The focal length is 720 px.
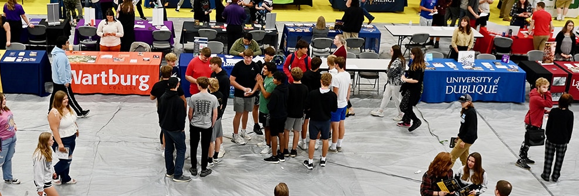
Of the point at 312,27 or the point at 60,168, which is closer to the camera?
the point at 60,168

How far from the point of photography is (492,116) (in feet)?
38.9

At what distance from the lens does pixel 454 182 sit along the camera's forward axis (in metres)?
7.30

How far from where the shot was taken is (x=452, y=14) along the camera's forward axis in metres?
16.4

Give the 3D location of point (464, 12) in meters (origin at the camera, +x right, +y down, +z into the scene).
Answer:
(3.85, -1.90, 16.30)

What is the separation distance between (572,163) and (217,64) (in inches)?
200

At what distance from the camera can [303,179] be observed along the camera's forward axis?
9209 millimetres

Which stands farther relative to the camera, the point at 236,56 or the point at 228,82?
the point at 236,56

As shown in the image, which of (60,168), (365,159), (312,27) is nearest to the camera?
(60,168)

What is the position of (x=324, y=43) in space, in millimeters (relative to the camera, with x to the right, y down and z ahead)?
(626, -991, 13181)

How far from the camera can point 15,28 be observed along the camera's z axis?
1249 centimetres

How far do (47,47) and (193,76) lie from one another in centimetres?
457

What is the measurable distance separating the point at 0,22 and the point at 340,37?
18.9ft

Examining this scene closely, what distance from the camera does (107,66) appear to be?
11.4 meters

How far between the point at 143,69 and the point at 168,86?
3337mm

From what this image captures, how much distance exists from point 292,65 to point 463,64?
348 cm

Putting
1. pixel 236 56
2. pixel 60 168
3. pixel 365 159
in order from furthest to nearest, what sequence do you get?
1. pixel 236 56
2. pixel 365 159
3. pixel 60 168

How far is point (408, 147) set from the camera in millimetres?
10409

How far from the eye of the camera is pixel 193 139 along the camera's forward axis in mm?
8738

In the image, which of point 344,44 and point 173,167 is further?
point 344,44

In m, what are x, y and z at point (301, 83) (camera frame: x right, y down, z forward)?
(0.14, -0.18, 9.07)

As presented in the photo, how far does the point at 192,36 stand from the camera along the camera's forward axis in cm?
1371

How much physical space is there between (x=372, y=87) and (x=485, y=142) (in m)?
2.61
